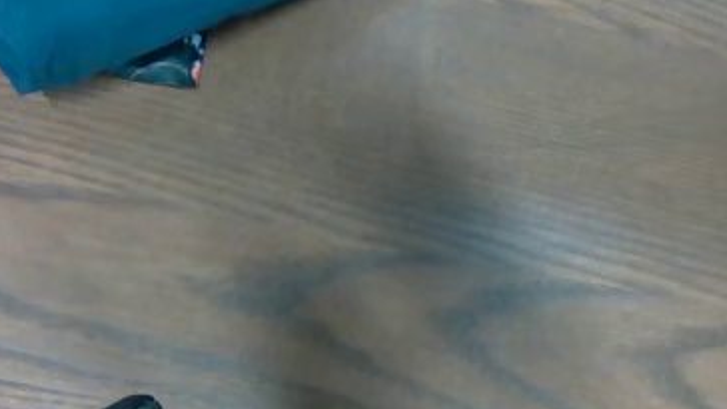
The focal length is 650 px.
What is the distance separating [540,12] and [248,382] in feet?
0.935

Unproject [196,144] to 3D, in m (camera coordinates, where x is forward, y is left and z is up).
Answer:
(0.361, 0.085, 0.032)

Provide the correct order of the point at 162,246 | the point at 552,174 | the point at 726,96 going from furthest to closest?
the point at 726,96 → the point at 552,174 → the point at 162,246

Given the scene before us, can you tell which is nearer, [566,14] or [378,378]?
[378,378]

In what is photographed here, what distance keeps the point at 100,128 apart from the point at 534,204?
0.233m

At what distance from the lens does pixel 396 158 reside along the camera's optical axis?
0.364m

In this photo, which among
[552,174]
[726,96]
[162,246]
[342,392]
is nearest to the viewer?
[342,392]

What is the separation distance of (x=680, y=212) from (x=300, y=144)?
222 mm

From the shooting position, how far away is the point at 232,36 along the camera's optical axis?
0.390 meters

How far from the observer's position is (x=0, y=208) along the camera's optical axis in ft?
1.124

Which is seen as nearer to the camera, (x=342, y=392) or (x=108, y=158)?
(x=342, y=392)

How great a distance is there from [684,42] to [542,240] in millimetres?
187

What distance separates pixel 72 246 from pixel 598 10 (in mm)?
340

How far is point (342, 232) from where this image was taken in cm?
34.5

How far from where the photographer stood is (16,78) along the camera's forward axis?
0.323 m

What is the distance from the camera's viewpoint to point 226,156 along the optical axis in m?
0.360

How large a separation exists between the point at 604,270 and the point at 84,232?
265 mm

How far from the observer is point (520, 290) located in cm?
33.6

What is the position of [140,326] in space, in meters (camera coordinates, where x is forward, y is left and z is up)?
(0.322, 0.101, -0.056)

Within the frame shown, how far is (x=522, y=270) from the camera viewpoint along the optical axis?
0.341 metres

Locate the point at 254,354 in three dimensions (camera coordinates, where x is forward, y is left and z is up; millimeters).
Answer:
(319, 49, -70)

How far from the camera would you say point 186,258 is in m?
0.337

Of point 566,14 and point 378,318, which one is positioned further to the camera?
point 566,14
